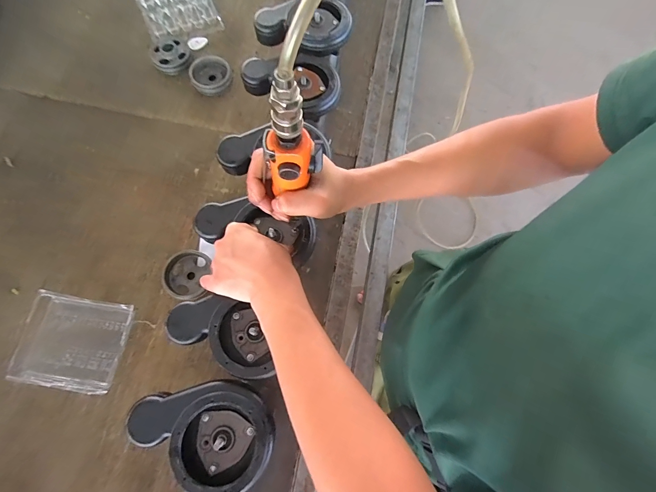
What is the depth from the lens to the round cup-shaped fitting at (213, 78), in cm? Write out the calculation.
Edges: (188, 75), (232, 75)
Physical size across the view ≈ 9.9 cm
Apparent size = 232 − 188 = 44 px
Focal length ≈ 320 px
Depth = focal length × physical size ÷ apparent size = 320 × 9.9 ÷ 44 = 72.0 cm
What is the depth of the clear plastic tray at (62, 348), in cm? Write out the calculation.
Edges: (20, 332), (124, 351)
Physical size across the view ≈ 18.0 cm
Apparent size = √((124 − 20)² + (351 − 332)²) = 106 px
Depth = focal length × physical size ÷ apparent size = 320 × 18.0 ÷ 106 = 54.3 cm
